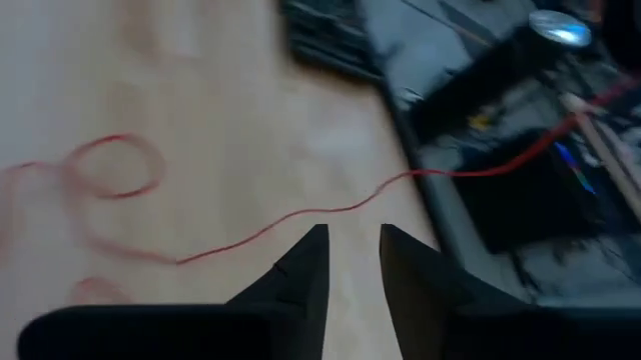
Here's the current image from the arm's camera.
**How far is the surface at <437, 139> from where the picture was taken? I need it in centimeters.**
106.6 cm

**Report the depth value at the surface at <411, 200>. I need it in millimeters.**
471 mm

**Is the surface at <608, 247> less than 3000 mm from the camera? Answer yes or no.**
Yes

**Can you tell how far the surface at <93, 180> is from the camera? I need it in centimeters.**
24.7 cm

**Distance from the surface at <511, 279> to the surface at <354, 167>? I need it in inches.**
81.0 in

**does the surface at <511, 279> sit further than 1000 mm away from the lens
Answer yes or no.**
Yes

